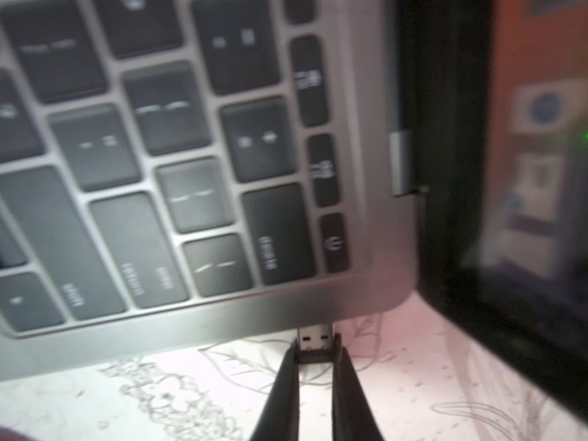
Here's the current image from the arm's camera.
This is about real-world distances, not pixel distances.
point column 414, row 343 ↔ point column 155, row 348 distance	3 in
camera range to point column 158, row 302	3 in
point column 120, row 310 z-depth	3 in
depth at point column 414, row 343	4 in
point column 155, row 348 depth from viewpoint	3 in
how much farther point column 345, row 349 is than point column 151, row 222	1 in
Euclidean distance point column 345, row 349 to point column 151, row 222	3 in
